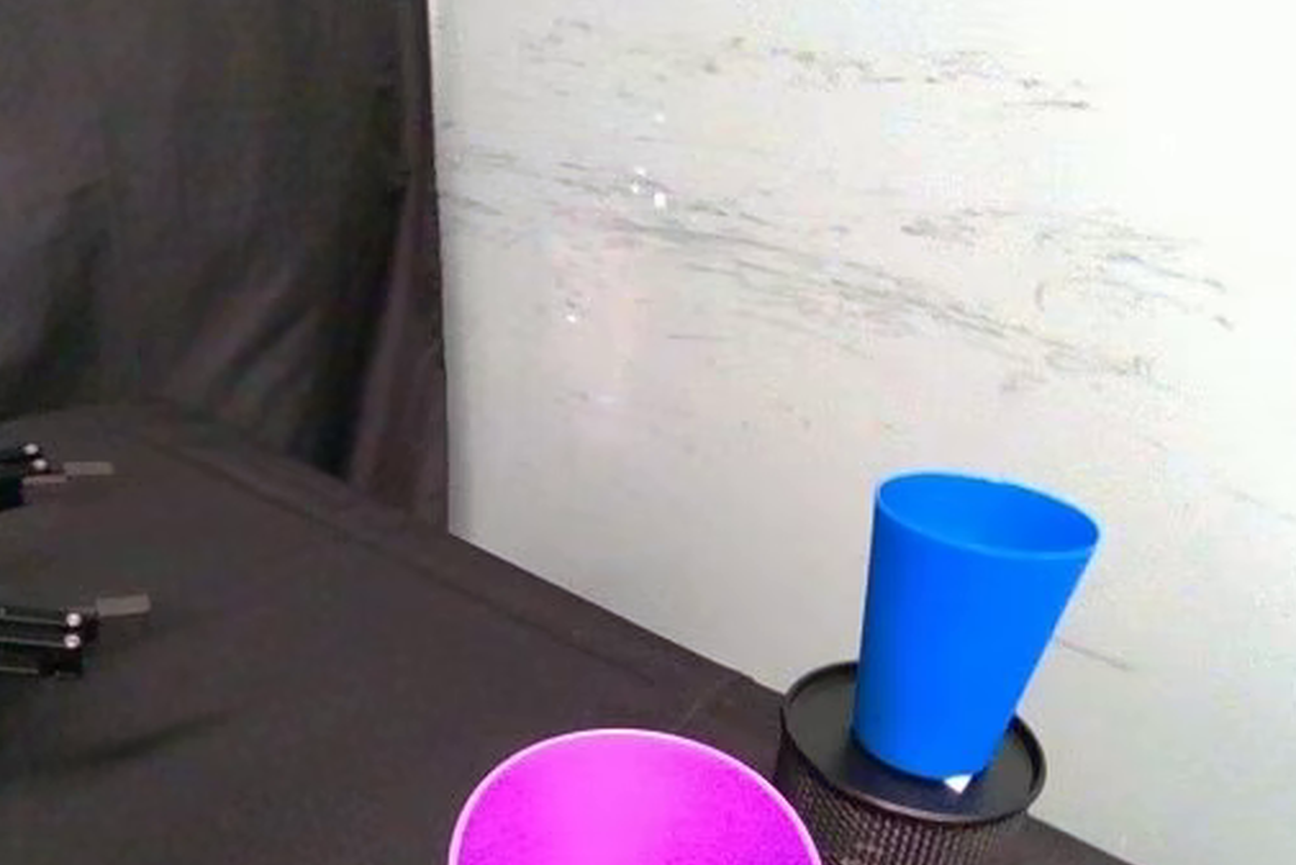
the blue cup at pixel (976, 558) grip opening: 5.2 cm
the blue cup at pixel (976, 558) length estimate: 9.4 cm
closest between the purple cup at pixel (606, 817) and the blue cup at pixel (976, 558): The purple cup
